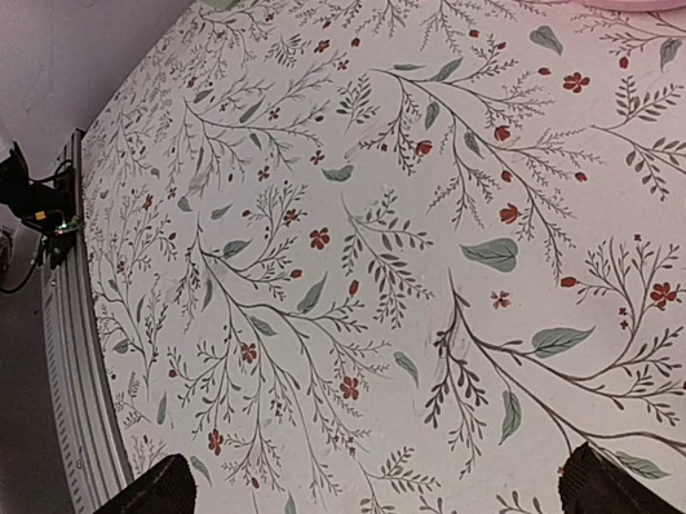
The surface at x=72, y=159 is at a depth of 66 centimetres.
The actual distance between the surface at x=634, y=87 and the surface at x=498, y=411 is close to 21 centimetres.
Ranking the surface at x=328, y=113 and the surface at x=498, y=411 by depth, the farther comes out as the surface at x=328, y=113.
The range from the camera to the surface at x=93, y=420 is 40 centimetres.
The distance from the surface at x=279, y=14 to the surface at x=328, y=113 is 20 centimetres.
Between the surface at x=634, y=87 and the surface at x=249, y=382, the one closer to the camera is the surface at x=634, y=87.
